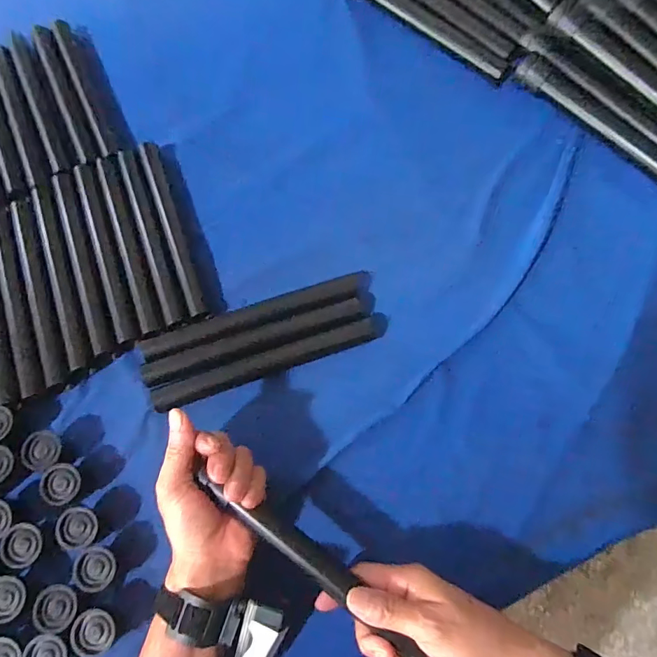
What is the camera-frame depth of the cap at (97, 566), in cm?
39.5
